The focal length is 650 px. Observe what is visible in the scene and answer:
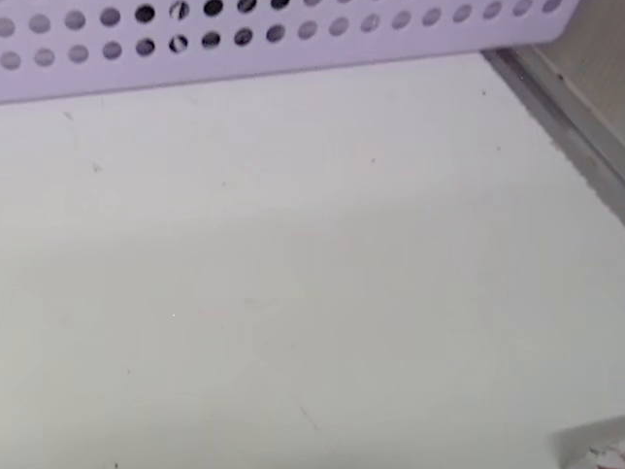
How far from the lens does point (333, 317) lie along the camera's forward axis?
23.6cm

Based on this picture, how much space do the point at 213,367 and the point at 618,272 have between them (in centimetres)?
15.5

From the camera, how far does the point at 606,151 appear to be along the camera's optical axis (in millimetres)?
376

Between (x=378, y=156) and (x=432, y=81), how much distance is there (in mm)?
63

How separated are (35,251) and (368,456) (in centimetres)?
13.2

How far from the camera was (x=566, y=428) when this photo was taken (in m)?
0.227

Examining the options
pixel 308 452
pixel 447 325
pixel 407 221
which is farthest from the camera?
pixel 407 221

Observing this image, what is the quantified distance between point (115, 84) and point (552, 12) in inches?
8.27

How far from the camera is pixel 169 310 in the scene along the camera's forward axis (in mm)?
222

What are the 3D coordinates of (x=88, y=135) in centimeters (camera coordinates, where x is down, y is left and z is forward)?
(-4.1, 9.8, 27.3)

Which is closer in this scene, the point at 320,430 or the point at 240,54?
the point at 320,430

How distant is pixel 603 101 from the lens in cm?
42.6

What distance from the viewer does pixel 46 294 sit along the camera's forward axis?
21.5 cm

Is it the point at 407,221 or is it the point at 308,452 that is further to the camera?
the point at 407,221

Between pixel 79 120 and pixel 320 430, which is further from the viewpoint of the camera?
pixel 79 120

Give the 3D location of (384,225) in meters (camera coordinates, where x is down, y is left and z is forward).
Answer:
(-0.003, -0.024, 0.269)

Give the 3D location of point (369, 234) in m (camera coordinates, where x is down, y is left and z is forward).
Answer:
(0.000, -0.018, 0.264)

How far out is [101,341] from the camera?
20.8 centimetres

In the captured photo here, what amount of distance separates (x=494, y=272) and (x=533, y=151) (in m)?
0.073

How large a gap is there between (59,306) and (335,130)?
0.477 ft

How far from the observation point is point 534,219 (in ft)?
0.941

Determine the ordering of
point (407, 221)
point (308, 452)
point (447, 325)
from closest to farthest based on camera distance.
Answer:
point (308, 452)
point (447, 325)
point (407, 221)

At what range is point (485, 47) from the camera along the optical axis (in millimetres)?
357
